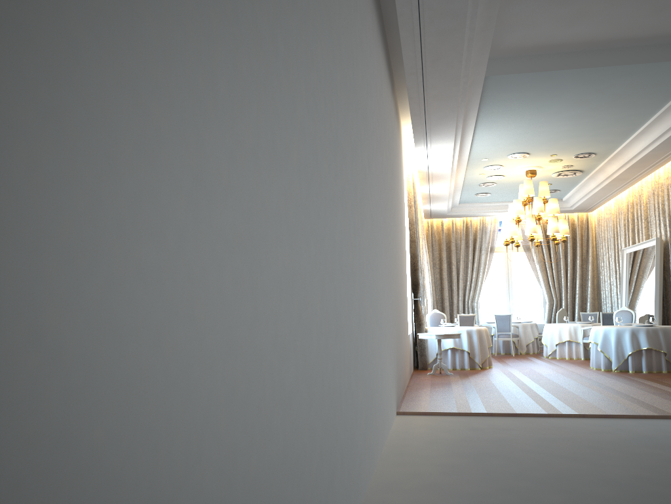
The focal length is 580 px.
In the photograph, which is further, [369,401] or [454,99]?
[454,99]

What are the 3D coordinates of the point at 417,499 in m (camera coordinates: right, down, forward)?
(0.52, 1.58, 3.72)

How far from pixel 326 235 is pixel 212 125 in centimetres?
143

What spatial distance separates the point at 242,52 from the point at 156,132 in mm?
613

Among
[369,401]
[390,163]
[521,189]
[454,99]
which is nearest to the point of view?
[369,401]

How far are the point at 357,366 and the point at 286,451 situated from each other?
5.80 feet

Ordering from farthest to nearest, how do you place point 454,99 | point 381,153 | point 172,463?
point 454,99
point 381,153
point 172,463

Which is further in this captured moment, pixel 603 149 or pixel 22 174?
pixel 603 149

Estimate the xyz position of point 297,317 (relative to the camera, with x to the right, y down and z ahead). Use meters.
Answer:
(-0.14, 0.24, 2.13)

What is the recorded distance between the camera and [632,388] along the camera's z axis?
28.2ft

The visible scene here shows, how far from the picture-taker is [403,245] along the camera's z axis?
9521 mm

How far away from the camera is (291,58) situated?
2.16m

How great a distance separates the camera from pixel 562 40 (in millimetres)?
7374

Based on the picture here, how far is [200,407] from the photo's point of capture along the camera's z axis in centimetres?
124

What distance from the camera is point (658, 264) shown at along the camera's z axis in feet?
38.9

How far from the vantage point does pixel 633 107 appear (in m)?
9.16

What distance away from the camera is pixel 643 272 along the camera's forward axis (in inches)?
502

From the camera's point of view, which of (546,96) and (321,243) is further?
(546,96)

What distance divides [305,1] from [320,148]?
625 mm

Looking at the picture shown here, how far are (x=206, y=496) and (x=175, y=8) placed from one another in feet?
3.36

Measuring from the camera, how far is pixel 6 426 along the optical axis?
68 cm

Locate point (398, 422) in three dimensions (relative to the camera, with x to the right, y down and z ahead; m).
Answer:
(0.69, 1.87, 6.38)

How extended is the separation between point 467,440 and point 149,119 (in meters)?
5.07
